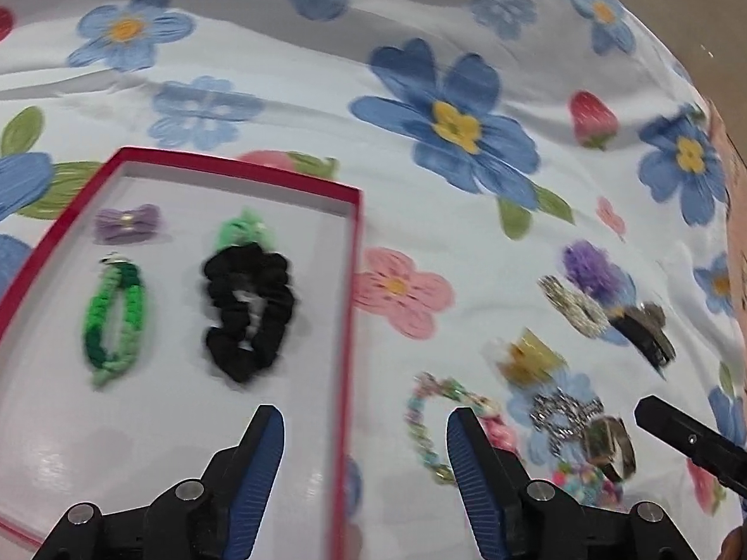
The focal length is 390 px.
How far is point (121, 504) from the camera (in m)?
0.150
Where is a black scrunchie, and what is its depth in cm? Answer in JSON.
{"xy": [247, 262], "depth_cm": 23.7}
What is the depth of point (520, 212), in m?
0.398
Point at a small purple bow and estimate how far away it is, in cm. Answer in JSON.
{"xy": [131, 224], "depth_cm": 23.4}
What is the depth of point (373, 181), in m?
0.344
